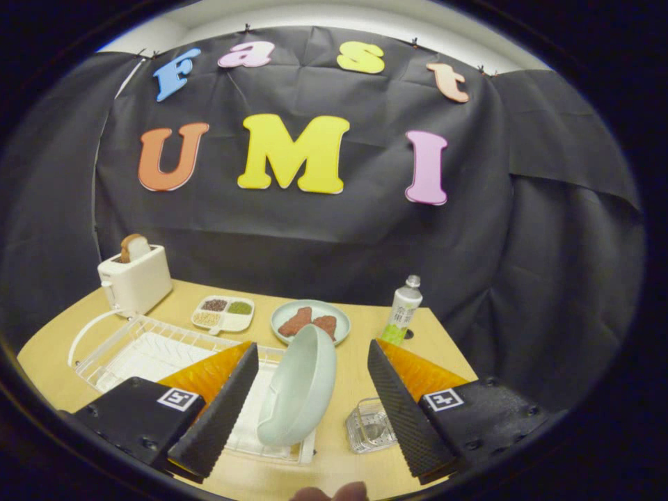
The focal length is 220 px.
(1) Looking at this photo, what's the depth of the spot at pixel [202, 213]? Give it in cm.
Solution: 69.2 cm
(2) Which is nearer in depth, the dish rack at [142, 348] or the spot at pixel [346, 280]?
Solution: The dish rack at [142, 348]
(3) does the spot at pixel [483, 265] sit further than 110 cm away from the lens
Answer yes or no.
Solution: No
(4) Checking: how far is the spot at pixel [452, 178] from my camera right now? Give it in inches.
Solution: 28.6 in
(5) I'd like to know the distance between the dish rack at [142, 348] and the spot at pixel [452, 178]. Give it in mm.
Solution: 1107 mm
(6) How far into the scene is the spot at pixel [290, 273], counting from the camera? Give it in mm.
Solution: 791 mm
